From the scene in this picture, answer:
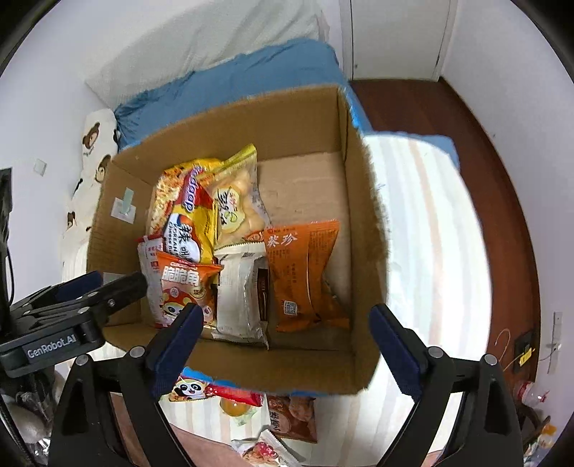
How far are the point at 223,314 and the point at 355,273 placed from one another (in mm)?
143

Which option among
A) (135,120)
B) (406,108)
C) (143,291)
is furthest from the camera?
(406,108)

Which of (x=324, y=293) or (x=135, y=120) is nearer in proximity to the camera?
(x=324, y=293)

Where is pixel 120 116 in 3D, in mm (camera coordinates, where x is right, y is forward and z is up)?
(-1104, 969, 855)

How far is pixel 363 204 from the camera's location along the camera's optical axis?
6.49 inches

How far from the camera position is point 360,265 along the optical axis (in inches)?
7.49

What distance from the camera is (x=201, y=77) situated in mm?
925

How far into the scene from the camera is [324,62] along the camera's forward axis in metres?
0.775

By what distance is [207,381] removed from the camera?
131 mm

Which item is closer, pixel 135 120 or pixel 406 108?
pixel 135 120

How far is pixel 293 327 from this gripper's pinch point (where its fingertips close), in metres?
0.105

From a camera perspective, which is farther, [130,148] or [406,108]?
[406,108]

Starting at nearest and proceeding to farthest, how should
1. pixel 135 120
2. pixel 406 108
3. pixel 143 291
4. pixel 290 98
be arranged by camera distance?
1. pixel 143 291
2. pixel 290 98
3. pixel 135 120
4. pixel 406 108

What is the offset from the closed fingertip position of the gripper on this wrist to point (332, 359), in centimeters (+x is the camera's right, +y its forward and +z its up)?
(4.1, 5.2, -6.8)

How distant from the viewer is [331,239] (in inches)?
8.18

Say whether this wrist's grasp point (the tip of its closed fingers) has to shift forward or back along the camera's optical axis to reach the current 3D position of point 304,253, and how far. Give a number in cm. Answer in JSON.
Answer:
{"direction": "forward", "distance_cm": 8.2}

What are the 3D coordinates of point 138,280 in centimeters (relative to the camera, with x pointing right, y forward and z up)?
(-10.1, 12.6, -2.4)

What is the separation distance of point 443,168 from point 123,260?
1.582ft

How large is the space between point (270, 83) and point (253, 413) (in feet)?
3.601

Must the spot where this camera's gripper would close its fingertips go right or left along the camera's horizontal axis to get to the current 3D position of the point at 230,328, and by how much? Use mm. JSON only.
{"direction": "left", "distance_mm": 60}

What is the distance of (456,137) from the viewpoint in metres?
1.078

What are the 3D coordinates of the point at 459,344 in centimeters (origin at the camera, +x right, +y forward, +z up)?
(19.2, 17.2, -11.0)

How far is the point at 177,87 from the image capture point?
0.942 metres

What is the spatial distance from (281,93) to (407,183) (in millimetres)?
180

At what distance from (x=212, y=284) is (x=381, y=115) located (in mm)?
1534

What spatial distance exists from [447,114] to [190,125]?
1847mm

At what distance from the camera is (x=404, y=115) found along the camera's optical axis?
118.8cm
